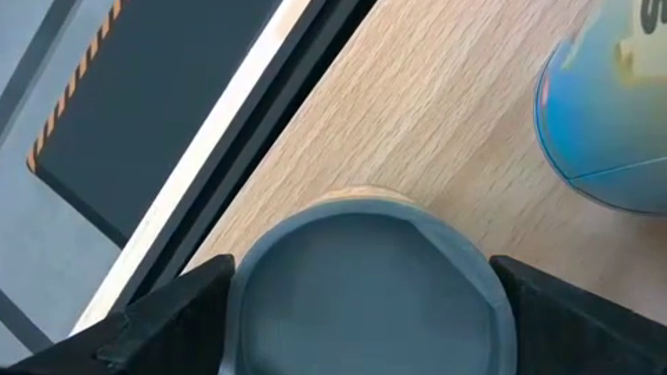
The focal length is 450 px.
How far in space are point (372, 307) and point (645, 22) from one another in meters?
0.073

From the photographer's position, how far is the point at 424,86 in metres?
0.156

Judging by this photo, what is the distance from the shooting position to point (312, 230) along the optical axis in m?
0.100

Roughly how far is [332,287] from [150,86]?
1345 millimetres

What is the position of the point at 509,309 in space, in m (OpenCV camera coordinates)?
(0.037, 0.026, 0.094)

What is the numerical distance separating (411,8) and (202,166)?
0.101 metres

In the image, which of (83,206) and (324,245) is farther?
(83,206)

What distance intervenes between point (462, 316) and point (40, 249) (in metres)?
1.616

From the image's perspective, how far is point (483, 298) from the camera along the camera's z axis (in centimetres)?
9.8

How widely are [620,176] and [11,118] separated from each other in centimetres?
175.2

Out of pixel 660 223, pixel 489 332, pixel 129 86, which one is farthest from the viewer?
pixel 129 86

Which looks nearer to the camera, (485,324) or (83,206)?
(485,324)

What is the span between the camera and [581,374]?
74mm

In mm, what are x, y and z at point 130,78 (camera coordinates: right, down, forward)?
(-600, -323, 1310)

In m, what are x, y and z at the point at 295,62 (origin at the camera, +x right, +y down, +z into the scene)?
(-0.015, -0.048, 0.174)

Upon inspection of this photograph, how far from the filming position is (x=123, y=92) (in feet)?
4.308

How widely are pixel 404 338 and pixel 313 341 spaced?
2.1 centimetres

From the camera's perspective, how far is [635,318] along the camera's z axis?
0.074 m

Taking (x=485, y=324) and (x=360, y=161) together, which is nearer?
(x=485, y=324)

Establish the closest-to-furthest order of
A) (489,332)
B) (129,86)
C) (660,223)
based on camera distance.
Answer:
(489,332)
(660,223)
(129,86)

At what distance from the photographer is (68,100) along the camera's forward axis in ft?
4.465

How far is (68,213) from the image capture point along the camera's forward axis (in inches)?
53.78

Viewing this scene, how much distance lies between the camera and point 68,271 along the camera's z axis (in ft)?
4.451
